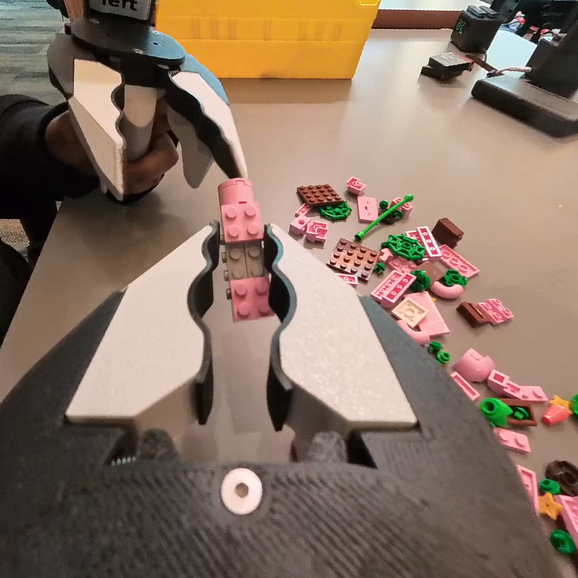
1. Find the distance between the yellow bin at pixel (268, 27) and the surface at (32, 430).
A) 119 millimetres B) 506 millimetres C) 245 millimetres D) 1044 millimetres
B)
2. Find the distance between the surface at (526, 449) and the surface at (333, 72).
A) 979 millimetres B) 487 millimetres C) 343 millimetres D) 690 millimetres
B)
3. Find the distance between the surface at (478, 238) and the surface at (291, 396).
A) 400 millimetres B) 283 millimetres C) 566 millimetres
B)
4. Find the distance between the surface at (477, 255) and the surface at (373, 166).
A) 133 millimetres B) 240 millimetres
A)
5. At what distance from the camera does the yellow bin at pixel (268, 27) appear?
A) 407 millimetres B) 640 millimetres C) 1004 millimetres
A)
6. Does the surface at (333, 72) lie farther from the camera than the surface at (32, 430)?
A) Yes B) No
A)
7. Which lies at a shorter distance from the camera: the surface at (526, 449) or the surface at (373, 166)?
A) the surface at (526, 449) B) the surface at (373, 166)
A)
